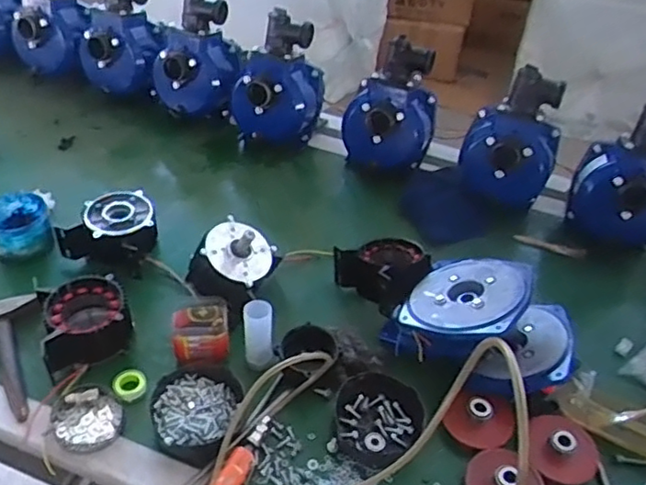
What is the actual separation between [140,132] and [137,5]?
32.8 centimetres

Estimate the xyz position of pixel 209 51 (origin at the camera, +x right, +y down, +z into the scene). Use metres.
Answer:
(-0.276, -0.465, 1.528)

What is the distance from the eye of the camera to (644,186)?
1.20 m

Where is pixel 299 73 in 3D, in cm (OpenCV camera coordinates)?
(-5.8, -41.1, 151.8)

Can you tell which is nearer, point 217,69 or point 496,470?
point 496,470

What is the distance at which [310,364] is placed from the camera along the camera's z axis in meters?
0.99

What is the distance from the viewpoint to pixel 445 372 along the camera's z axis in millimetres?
1002

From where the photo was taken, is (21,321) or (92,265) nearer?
(21,321)

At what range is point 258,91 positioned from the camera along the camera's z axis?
146.2 cm

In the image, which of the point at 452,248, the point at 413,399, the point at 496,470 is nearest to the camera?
the point at 496,470

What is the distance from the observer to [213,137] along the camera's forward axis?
1.68 m

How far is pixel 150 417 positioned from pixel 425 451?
434 mm

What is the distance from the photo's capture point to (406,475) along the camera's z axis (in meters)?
0.95

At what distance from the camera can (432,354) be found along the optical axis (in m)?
1.03

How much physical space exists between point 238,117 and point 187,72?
0.16 meters

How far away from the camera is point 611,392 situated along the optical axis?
1025mm

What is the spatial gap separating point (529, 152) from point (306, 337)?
0.65 metres

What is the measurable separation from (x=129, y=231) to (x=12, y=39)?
83.1cm

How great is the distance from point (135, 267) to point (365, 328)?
0.45m

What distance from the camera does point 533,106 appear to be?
1.36 m

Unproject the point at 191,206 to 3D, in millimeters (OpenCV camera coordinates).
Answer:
(-321, -89, 1528)

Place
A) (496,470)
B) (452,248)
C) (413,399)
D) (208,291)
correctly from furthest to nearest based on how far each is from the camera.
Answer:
(452,248) → (208,291) → (413,399) → (496,470)

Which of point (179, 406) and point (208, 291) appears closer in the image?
point (179, 406)
